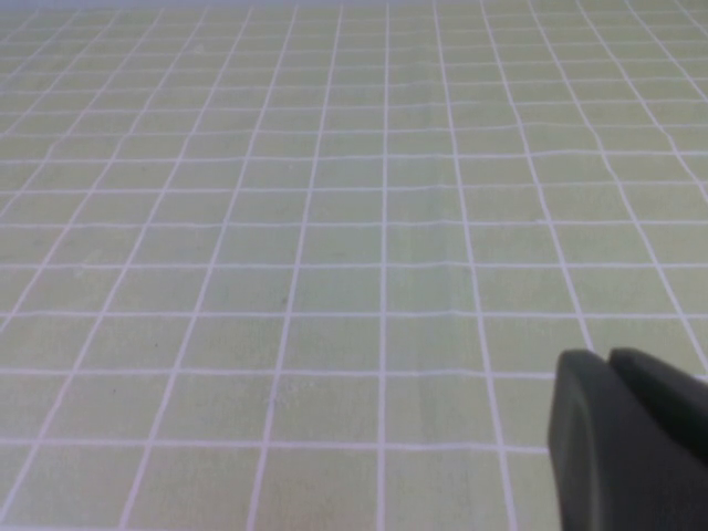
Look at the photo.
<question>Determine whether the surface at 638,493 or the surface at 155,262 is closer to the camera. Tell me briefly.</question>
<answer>I'd say the surface at 638,493.</answer>
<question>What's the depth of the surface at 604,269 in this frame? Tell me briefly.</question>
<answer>The depth is 38.2 cm.</answer>
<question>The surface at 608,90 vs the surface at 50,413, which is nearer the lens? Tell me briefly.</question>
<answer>The closer one is the surface at 50,413.</answer>
